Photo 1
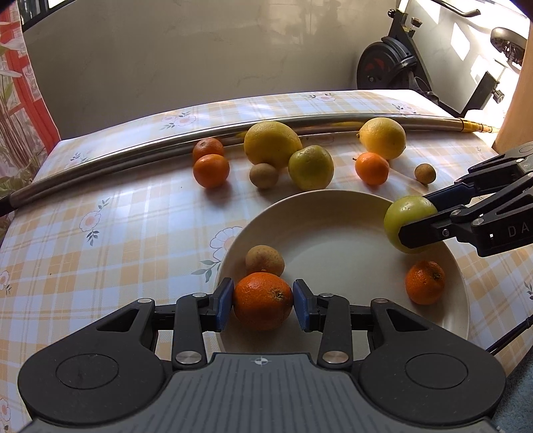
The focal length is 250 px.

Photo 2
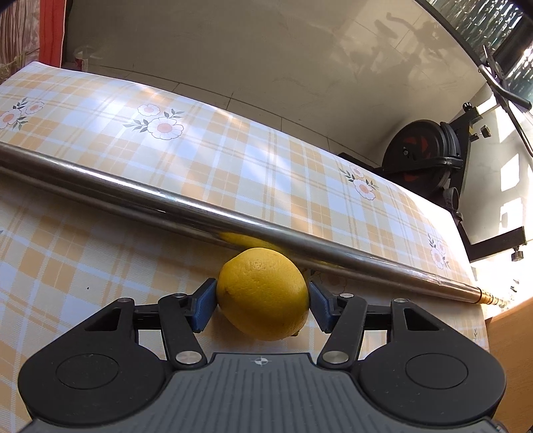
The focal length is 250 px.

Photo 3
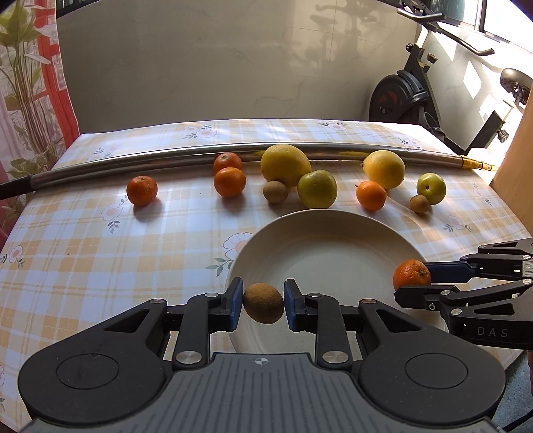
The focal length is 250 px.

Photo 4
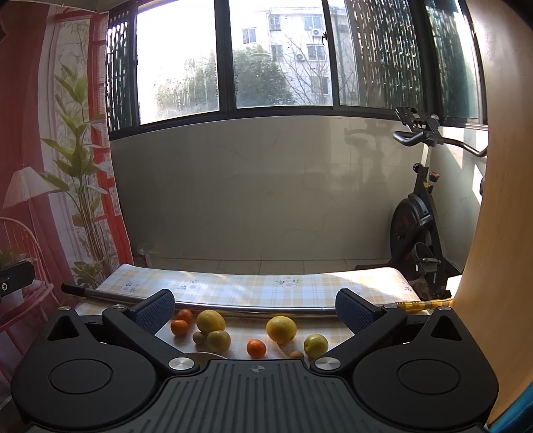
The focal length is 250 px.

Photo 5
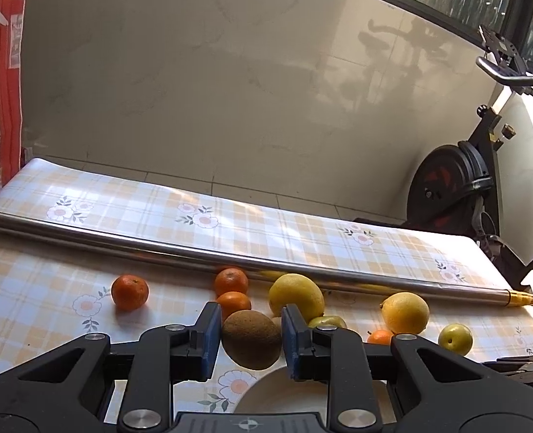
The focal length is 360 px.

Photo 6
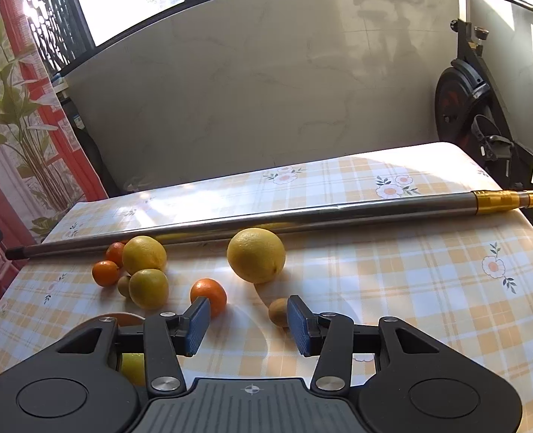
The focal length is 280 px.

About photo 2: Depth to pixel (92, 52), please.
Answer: Roughly 88.4cm.
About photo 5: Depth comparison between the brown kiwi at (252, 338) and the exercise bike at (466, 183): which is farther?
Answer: The more distant is the exercise bike.
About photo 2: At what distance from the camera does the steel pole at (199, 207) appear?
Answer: The depth is 17.0cm.
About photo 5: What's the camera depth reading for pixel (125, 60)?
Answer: The depth is 131.4cm.
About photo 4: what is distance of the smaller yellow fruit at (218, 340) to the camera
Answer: I'd estimate 44.2cm.
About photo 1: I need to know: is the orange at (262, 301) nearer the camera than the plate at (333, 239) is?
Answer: yep
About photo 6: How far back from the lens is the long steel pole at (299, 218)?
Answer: Roughly 32.4cm.
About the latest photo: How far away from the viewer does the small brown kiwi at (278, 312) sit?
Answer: The camera is 23.0cm from the small brown kiwi at (278, 312).
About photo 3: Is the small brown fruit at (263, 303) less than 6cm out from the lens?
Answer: nope
